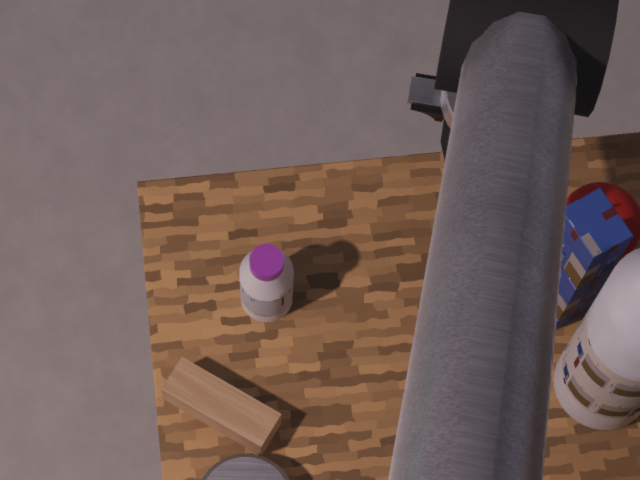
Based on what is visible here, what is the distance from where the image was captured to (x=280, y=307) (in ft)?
4.447

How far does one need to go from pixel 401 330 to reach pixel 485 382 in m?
0.636

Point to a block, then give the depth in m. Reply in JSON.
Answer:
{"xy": [221, 406], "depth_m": 1.318}

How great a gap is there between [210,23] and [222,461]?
1.284 meters

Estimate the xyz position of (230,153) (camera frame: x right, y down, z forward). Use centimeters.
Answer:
(-14.1, -13.6, 237.5)

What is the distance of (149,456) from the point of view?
2193 millimetres

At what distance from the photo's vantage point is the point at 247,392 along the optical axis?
135.8 centimetres

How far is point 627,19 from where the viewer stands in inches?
97.95

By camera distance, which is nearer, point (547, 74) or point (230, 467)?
point (547, 74)

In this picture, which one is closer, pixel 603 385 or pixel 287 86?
pixel 603 385

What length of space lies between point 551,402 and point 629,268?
25.4 centimetres

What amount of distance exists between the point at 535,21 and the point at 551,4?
0.059 ft

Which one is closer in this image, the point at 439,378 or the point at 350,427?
the point at 439,378

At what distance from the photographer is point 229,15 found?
8.092 feet

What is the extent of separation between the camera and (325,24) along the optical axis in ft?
8.091

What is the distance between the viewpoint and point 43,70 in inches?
95.22

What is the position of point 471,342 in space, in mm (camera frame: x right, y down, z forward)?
(77, 52, 767)

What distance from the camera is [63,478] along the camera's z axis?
217.7 centimetres
